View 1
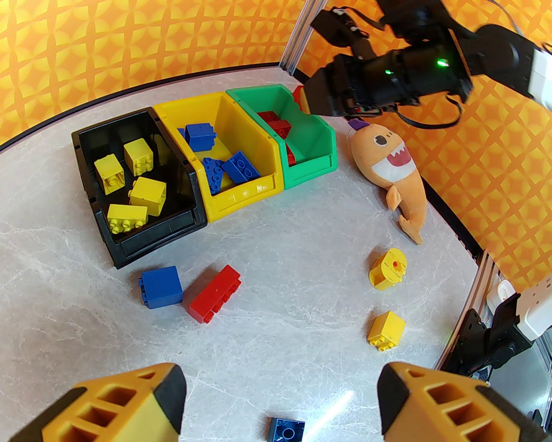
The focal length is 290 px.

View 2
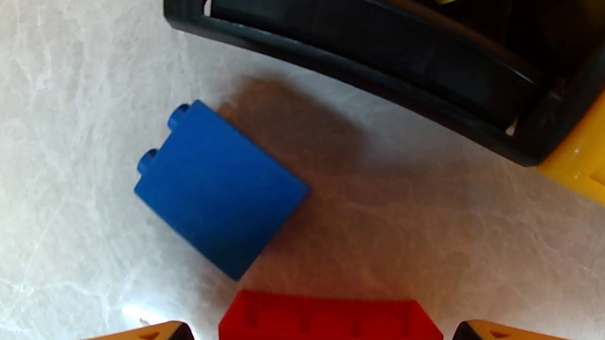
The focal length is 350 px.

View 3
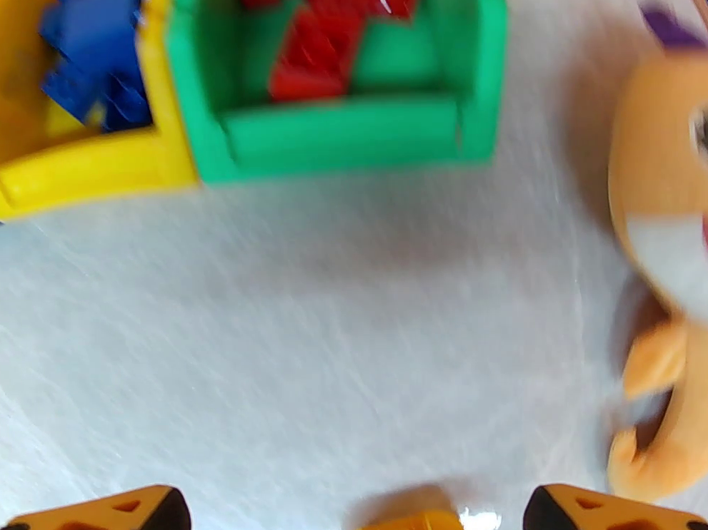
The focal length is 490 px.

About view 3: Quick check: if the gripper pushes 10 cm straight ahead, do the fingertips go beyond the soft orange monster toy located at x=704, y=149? yes
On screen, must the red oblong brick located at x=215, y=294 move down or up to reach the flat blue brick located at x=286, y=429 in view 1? down
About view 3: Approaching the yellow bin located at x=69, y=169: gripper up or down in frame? up
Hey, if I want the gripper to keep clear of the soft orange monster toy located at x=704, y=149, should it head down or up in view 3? down
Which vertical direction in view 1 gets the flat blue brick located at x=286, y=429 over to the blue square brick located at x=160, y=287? up
